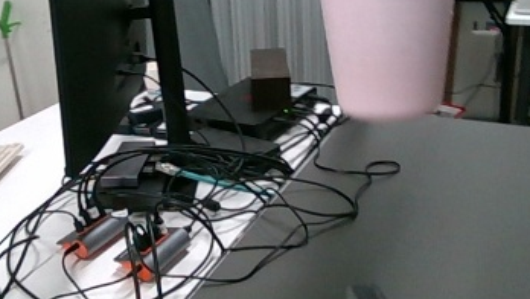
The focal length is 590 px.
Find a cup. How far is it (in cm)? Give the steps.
Location: (387, 9)
Opposite edges: (327, 44), (449, 34)
Apparent span = √((449 − 327)² + (44 − 34)²) = 122 px
Physical span ≈ 7.0 cm
Depth = focal length × physical span ÷ apparent span = 590 × 7.0 ÷ 122 = 33.9 cm
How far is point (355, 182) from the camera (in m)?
0.99
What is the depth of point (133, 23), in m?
1.00
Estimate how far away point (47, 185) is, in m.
1.07
